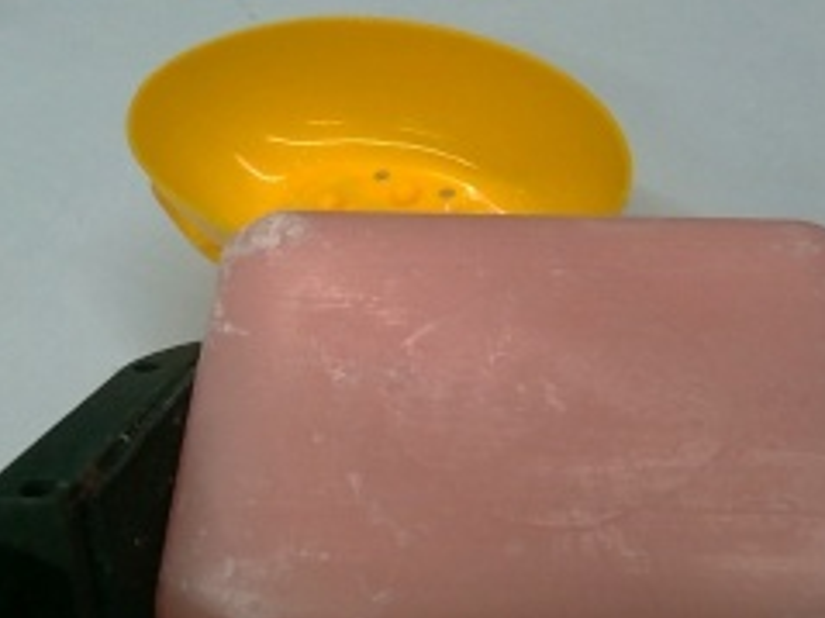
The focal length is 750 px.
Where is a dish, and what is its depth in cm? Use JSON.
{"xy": [377, 126], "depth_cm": 20.2}
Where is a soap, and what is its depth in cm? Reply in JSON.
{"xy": [564, 460], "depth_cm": 7.0}
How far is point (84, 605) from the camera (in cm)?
6.5
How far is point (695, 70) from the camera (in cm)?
24.8
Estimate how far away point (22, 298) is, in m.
0.23
